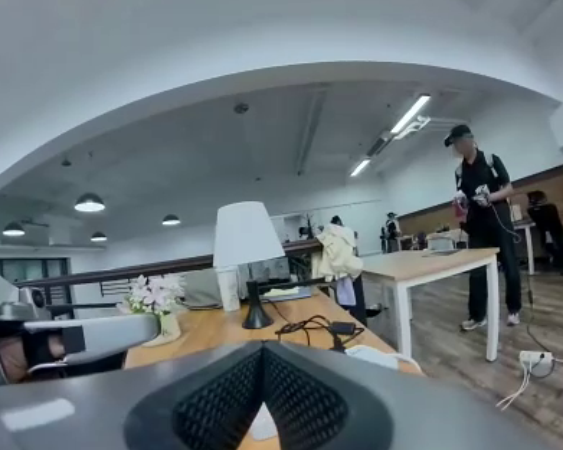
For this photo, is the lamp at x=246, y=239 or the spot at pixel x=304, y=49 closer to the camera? The lamp at x=246, y=239.
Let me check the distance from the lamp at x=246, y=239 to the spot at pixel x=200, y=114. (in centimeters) 323.5 centimeters.
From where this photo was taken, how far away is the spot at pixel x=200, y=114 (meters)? 3.020 meters.
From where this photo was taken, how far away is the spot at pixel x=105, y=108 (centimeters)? 121.6 centimeters.
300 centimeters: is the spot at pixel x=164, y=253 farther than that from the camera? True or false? True.
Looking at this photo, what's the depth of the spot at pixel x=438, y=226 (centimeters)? 447.6 centimeters.
